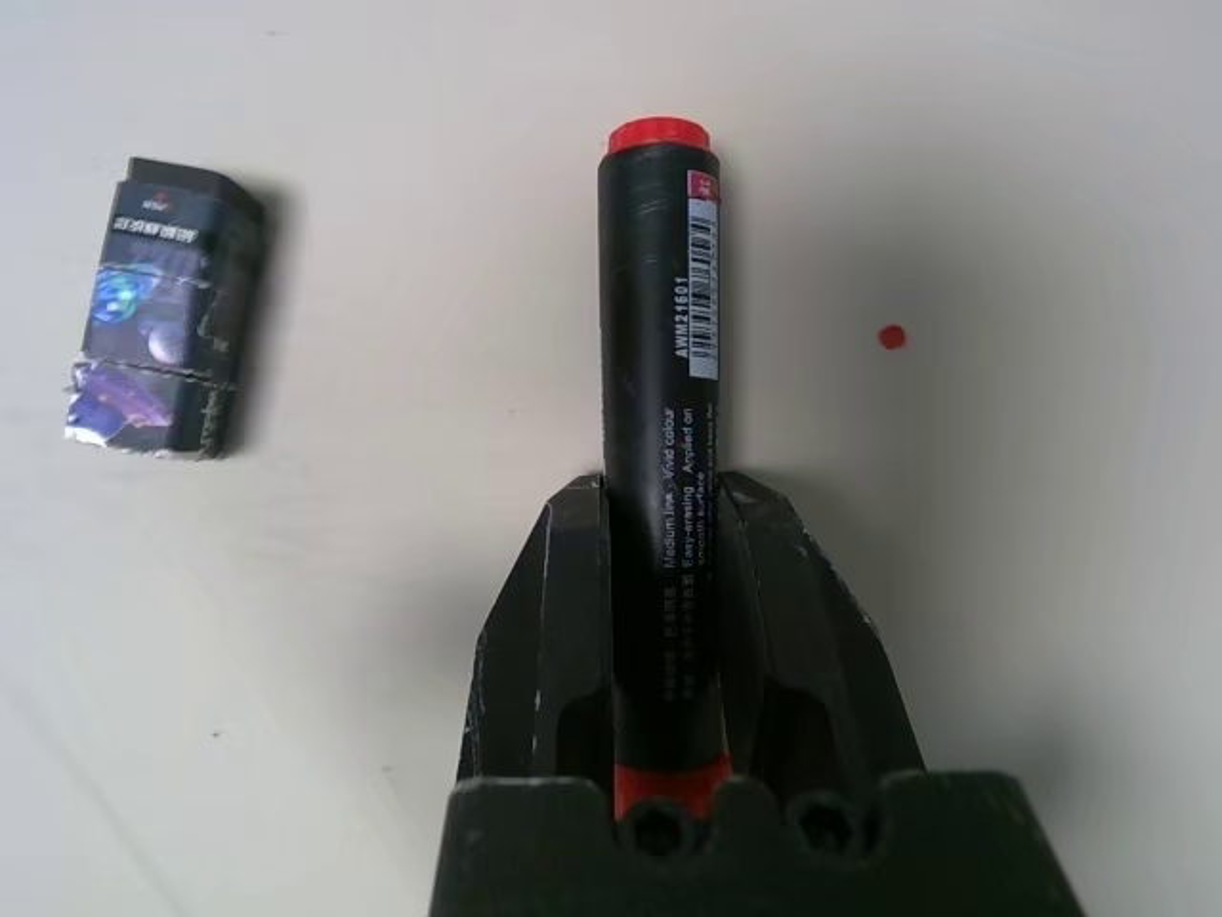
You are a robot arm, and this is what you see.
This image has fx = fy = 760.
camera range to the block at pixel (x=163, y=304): 10.7cm.
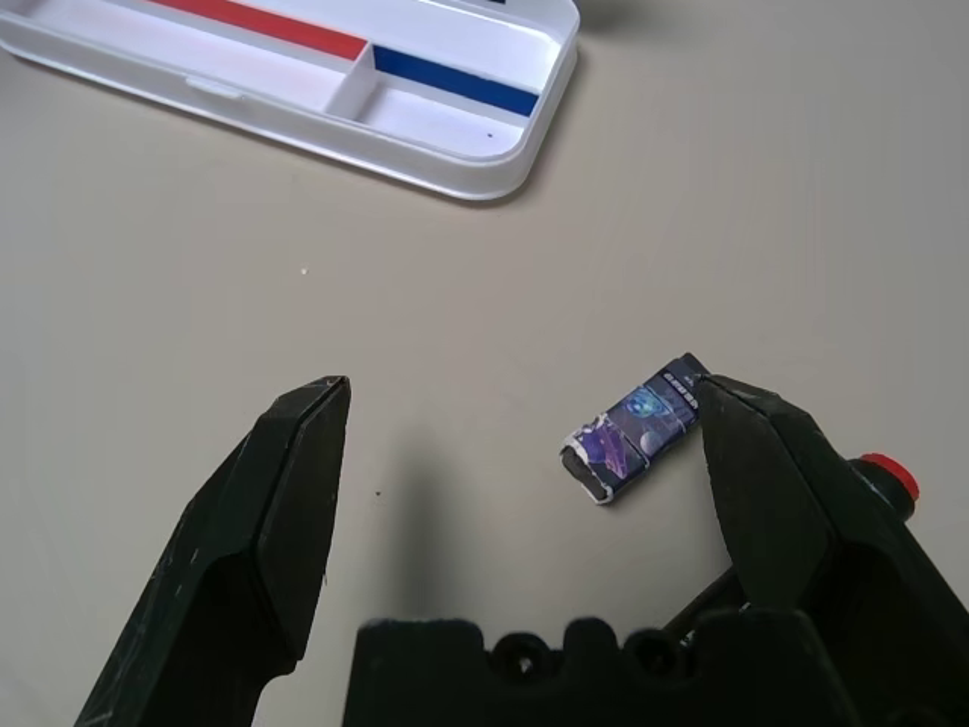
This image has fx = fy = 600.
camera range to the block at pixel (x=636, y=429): 14.7cm.
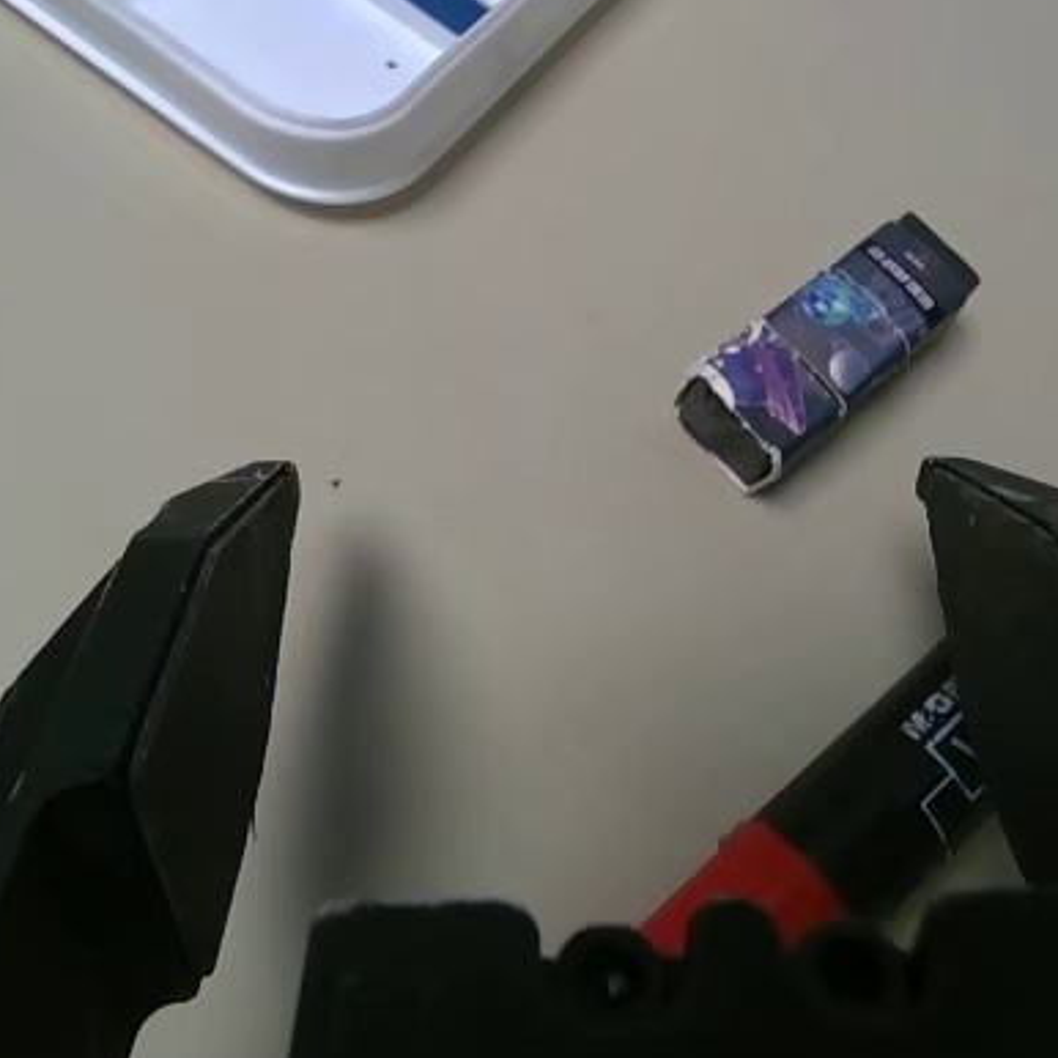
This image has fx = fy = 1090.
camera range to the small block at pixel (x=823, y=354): 14.2cm.
